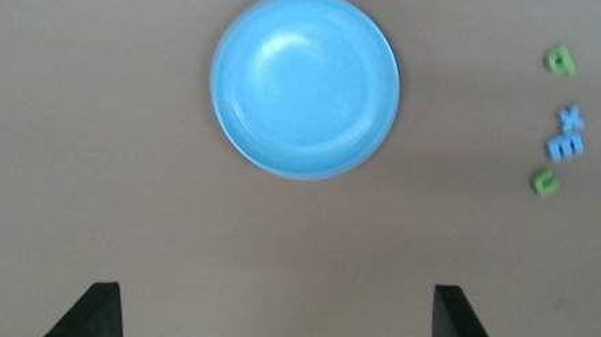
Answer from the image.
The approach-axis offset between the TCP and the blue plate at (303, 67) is 430 mm.
